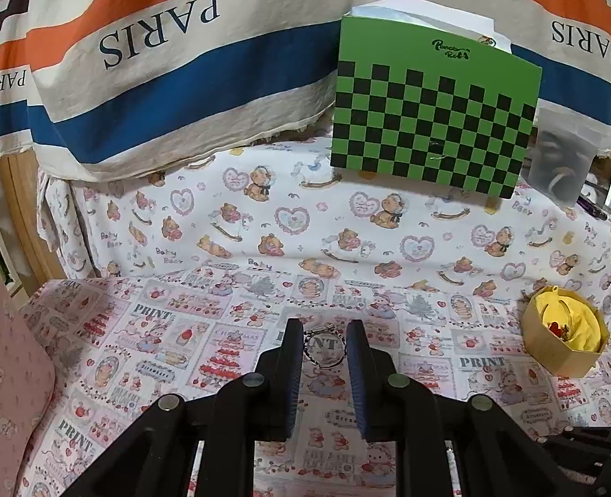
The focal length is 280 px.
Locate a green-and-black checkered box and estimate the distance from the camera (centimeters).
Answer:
(431,112), 18.5 centimeters

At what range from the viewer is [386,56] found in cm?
16.8

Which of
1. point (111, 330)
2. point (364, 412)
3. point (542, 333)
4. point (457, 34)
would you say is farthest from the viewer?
point (111, 330)

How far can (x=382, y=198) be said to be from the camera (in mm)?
256

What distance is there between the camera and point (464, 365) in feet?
0.708

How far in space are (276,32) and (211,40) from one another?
0.195 feet

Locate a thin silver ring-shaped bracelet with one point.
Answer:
(324, 350)

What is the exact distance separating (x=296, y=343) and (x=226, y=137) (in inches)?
9.24

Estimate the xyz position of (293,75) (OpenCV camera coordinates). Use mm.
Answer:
(-13, -170, 234)

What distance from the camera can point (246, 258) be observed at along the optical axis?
32.8 cm

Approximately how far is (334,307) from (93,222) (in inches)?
14.75

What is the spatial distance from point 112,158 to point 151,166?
5.0 centimetres

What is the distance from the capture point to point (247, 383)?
0.070 m

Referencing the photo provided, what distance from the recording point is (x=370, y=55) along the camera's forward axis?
0.558 ft

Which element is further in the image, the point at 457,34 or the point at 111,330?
the point at 111,330

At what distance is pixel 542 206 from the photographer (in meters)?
0.219

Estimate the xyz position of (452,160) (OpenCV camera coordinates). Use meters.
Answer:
(0.123, -0.075, 0.203)

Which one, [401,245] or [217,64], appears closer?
[217,64]

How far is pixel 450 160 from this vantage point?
20.3cm

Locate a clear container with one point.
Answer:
[560, 166]
